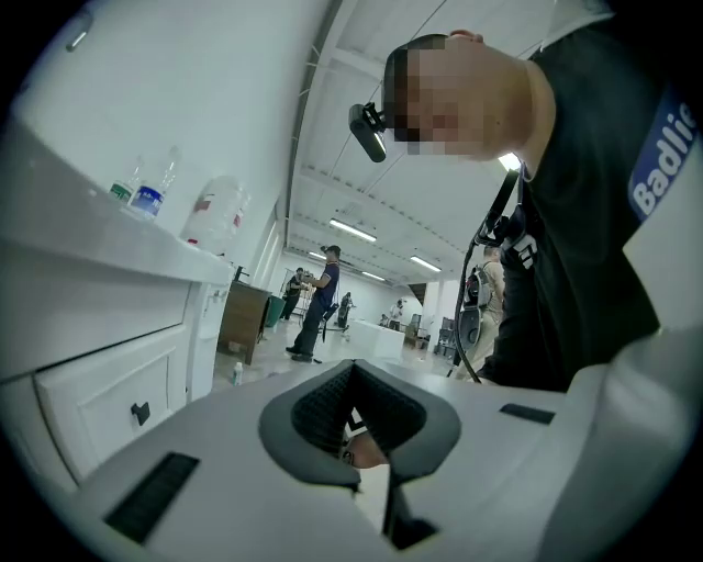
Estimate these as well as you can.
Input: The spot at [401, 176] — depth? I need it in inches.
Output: 94.9
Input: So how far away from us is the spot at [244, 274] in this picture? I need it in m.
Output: 1.703
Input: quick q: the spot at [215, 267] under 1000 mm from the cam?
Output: Yes
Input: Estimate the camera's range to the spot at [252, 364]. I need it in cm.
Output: 138.3
